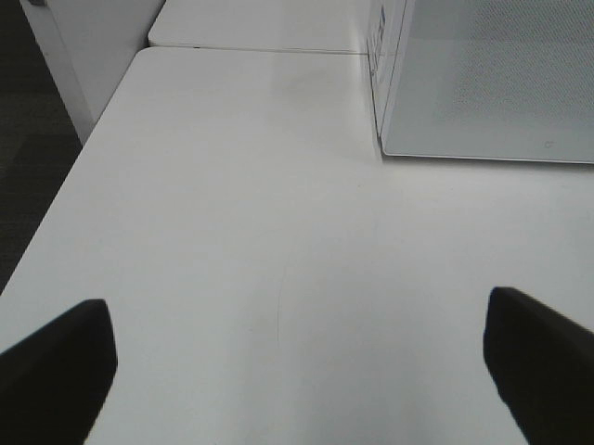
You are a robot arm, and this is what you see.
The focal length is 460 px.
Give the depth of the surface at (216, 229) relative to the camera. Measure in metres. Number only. 0.468
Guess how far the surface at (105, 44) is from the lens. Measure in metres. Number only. 0.595
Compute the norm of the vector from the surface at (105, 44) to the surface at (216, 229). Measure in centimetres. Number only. 31.1
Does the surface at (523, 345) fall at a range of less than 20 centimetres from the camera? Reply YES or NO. YES
